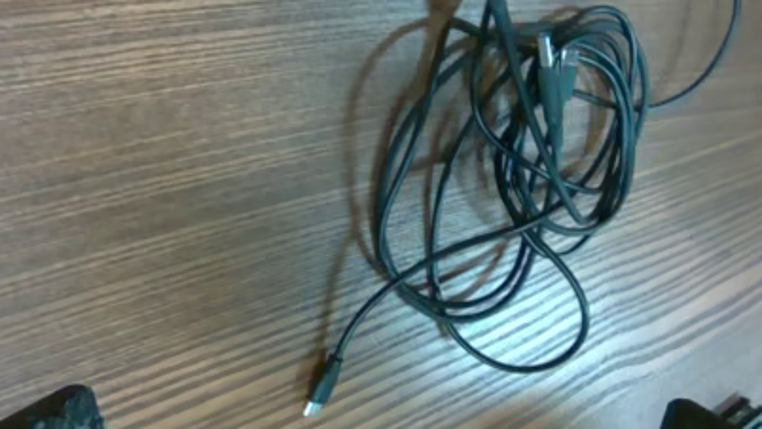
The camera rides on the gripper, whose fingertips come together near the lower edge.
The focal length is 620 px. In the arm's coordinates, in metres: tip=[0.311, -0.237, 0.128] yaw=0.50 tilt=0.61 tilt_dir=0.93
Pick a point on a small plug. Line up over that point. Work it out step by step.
Small plug: pixel (321, 393)
Going straight down, the gripper lands at: (166, 227)
Gap right in the image ≈ 0.058 m
Gap up in the image ≈ -0.080 m
Image right, in the arm's axes = (cos(yaw), sin(yaw)) = (cos(0.50), sin(0.50)) = (0.878, 0.479)
Image up, in the arm's axes = (-sin(yaw), cos(yaw)) = (-0.479, 0.878)
Move = gap right × image right + gap up × image up = 0.058 × (0.878, 0.479) + (-0.080) × (-0.479, 0.878) = (0.089, -0.042) m
Goal = tip + move = (0.311, -0.237) + (0.089, -0.042) = (0.400, -0.279) m
Distance to move = √(0.089² + (-0.042)²) = 0.098 m
Already lined up (within 0.02 m)? 0.098 ≥ 0.02, so no
